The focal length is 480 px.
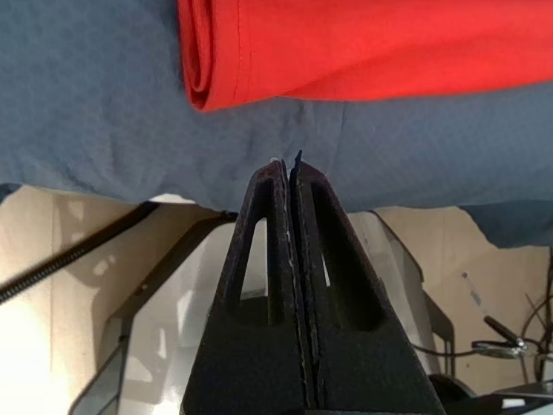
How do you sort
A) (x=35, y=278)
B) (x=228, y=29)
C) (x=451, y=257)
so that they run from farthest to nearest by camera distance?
(x=451, y=257), (x=35, y=278), (x=228, y=29)

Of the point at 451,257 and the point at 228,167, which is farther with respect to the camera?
the point at 451,257

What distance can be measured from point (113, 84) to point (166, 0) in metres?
0.047

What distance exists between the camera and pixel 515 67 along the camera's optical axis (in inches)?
12.19

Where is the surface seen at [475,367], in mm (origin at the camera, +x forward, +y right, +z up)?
(1093, 433, -348)

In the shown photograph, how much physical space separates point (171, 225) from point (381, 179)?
1.698 feet

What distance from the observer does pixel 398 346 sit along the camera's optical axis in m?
0.081

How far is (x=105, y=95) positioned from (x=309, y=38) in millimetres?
104

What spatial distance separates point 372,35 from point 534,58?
0.426 feet

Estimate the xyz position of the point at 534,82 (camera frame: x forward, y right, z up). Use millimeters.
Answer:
(323, 168, 82)

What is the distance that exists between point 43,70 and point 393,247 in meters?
0.560

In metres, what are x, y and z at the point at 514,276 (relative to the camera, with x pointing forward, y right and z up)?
(1.106, 0.526, -0.152)

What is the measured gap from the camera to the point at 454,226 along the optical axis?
1.010 meters

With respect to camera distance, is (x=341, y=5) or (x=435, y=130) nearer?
(x=341, y=5)

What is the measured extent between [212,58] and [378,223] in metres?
0.492

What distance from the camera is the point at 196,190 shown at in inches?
12.15

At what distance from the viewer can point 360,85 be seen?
265 millimetres

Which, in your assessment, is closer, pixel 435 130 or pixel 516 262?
pixel 435 130

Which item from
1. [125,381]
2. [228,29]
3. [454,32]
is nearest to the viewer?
[228,29]

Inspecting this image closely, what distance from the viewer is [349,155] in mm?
310

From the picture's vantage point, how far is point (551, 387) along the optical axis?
1.466 ft

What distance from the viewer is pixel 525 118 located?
34.5 cm

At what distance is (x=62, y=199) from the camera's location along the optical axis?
712mm
